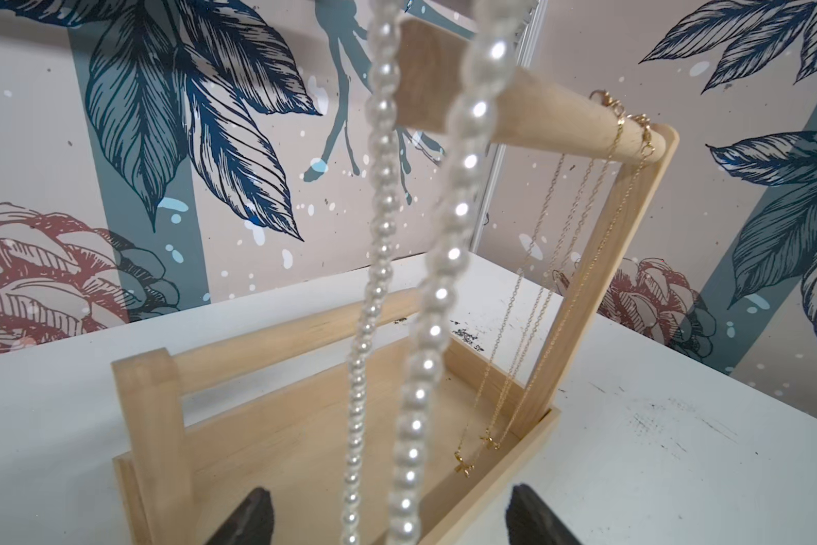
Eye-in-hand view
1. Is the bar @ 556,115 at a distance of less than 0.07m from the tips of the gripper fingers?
no
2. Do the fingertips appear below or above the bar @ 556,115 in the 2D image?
below
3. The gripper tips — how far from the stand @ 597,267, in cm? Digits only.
22.7
